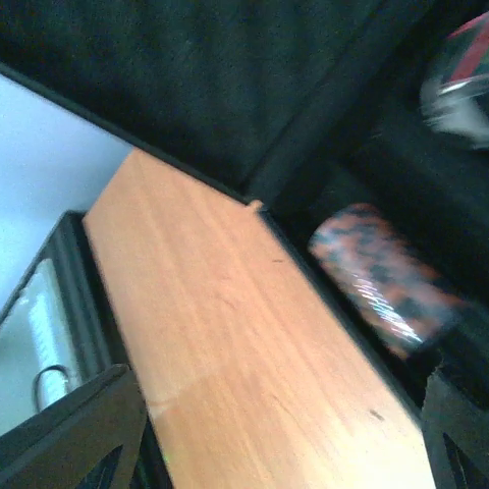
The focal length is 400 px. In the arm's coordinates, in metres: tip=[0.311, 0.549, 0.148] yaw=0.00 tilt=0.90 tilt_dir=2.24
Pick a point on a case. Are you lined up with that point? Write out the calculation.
Case: at (283, 102)
Where the gripper would land if lowered straight down: (439, 359)
Gap right in the image: about -0.062 m
Gap up in the image: about 0.137 m
Image right, in the arm's axes = (cos(yaw), sin(yaw)) = (cos(0.00), sin(0.00)) = (1.000, 0.000)
Image up, in the arm's axes = (-sin(yaw), cos(yaw)) = (0.000, 1.000)
Move = gap right * image right + gap up * image up = -0.062 * (1.000, 0.000) + 0.137 * (0.000, 1.000) = (-0.062, 0.137) m
New position = tip + move = (0.311, 0.549) + (-0.062, 0.137) = (0.249, 0.686) m
Distance to move = sqrt((-0.062)^2 + 0.137^2) = 0.150 m
Lined up (within 0.02 m)? 0.150 >= 0.02, so no
